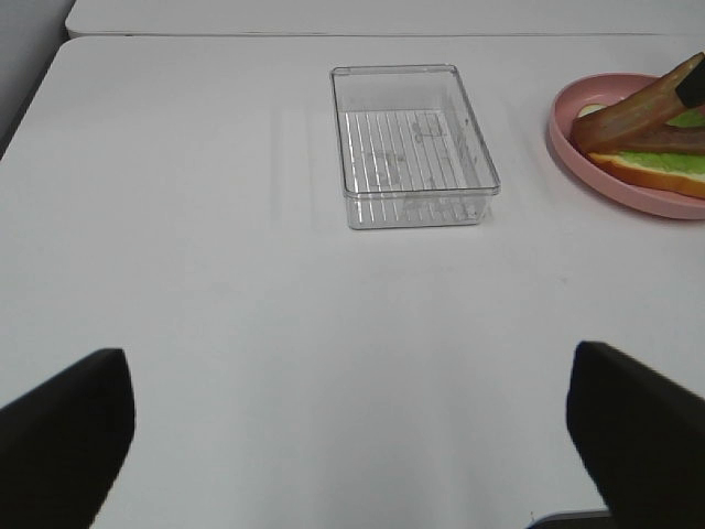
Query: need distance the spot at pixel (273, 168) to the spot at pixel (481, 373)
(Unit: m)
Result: Looks like 0.273 m.
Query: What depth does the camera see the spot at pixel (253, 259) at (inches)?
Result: Roughly 17.9 in.
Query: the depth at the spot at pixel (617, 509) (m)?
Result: I'd say 0.104 m.
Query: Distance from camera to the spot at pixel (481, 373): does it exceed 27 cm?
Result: Yes
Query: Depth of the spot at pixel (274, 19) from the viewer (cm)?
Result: Somewhere near 71.5 cm.
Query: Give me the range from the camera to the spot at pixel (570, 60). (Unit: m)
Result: Its depth is about 0.669 m.
